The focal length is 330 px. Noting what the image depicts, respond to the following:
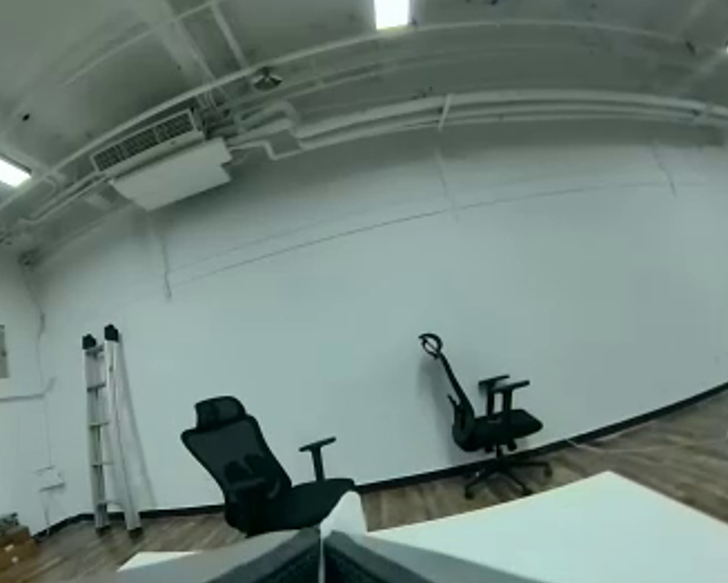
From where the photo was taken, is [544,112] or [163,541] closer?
[163,541]

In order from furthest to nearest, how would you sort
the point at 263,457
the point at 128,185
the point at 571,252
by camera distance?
1. the point at 571,252
2. the point at 128,185
3. the point at 263,457

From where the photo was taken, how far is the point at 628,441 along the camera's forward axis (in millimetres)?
2105

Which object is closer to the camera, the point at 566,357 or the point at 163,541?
the point at 163,541

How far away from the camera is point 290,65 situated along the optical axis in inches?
96.73

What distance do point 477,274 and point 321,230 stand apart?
1293mm

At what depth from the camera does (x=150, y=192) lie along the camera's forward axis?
250.5 centimetres

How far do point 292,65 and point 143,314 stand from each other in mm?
2450

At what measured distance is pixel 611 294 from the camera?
2604 mm

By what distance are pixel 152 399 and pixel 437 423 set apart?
2474 mm

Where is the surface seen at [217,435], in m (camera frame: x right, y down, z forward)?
(-0.811, 0.773, 1.625)

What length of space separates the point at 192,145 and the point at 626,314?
12.021 ft

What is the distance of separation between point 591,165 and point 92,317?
4937 mm

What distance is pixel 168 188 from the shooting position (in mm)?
2547

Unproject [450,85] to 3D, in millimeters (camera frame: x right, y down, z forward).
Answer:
(761, -1792, 2824)

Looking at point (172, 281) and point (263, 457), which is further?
point (172, 281)

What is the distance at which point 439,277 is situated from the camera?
8.798ft

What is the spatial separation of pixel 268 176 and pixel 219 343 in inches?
60.34

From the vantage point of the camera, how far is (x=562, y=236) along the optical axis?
2.730 m

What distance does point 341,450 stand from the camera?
2.393 meters

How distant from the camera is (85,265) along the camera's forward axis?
9.374 feet

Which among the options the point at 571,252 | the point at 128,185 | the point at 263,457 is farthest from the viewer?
the point at 571,252

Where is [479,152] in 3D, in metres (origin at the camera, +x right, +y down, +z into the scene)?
(1.009, -1.233, 2.939)
